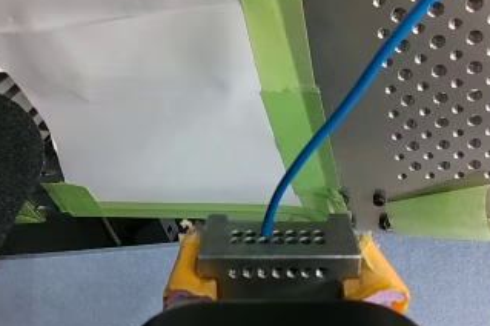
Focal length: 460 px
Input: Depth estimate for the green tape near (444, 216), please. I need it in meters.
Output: 0.368 m.
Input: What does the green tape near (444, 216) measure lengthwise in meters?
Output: 0.072 m.
